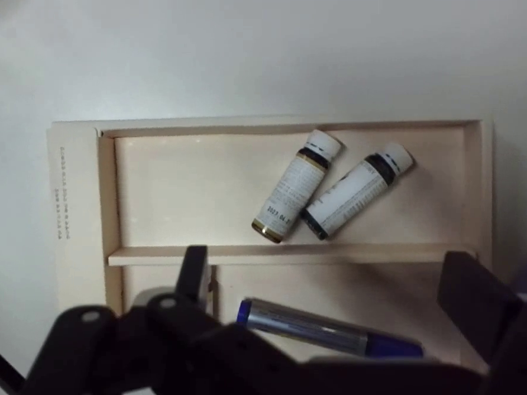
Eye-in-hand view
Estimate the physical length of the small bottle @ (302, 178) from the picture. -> 7.7 cm
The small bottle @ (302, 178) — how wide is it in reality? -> 2.3 cm
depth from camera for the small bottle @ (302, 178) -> 28.0 cm
